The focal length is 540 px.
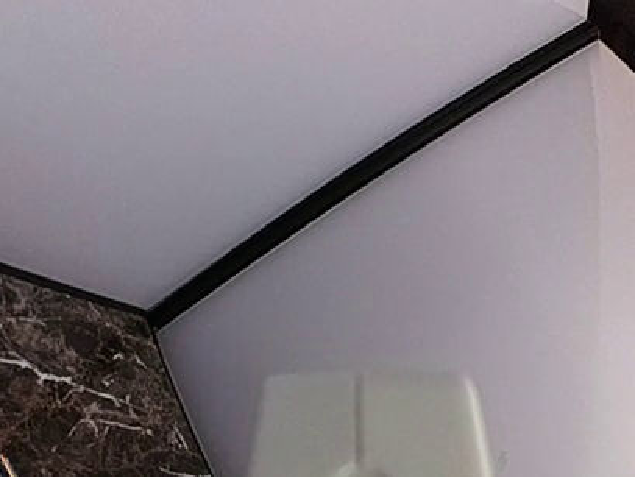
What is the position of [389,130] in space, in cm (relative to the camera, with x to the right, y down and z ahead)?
(11.6, -17.8, 86.2)

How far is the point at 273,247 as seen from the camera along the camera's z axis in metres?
0.933

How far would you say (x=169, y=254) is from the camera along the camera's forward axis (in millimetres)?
848

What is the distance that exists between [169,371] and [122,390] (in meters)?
0.232

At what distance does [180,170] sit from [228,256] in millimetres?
261

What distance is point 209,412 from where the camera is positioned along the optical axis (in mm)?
884

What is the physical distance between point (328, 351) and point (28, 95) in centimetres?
57.4

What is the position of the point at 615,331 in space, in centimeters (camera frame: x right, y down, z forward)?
(42.6, 12.7, 67.6)

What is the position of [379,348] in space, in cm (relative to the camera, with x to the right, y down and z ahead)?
(9.5, 16.9, 80.7)

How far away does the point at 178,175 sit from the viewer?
28.03 inches

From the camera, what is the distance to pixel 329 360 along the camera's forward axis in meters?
0.833

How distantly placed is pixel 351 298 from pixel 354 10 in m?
0.443

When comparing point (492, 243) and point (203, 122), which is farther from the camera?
point (492, 243)

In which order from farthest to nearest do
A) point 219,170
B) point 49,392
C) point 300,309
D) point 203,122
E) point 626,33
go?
1. point 626,33
2. point 300,309
3. point 219,170
4. point 203,122
5. point 49,392

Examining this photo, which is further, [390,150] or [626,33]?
[626,33]

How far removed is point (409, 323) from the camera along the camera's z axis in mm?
802

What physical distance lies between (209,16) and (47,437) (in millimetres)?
493

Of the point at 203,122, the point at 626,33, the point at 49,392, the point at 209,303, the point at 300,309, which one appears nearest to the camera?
the point at 49,392

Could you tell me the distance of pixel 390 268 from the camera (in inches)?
33.12

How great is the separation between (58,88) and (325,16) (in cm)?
31.3

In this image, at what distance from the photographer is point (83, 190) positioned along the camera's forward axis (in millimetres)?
641

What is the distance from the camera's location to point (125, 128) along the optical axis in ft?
1.968

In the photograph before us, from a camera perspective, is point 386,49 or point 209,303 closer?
point 386,49
